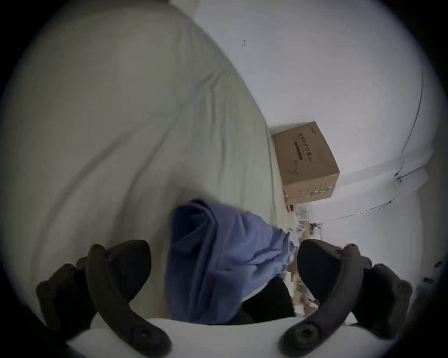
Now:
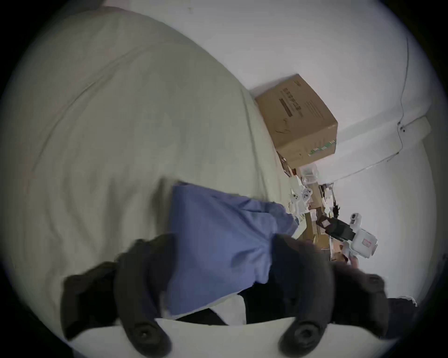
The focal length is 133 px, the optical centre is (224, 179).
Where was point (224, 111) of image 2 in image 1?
[259, 150]
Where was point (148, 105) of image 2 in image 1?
[228, 137]
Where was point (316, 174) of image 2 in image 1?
[310, 213]
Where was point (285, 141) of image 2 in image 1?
[292, 180]
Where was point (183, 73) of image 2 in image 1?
[239, 109]
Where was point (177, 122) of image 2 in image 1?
[241, 156]
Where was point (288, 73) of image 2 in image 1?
[306, 120]
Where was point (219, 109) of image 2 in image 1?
[257, 147]
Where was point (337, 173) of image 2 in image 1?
[328, 215]
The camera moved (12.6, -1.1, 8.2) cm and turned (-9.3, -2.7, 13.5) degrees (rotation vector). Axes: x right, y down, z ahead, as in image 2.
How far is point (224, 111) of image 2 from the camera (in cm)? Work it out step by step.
Same point in image 1: (259, 150)
Lens distortion: too large to triangulate
Estimated depth ≈ 40.8 cm
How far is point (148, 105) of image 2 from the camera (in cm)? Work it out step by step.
Same point in image 1: (228, 137)
Lens distortion: too large to triangulate
Estimated depth ≈ 18.2 cm
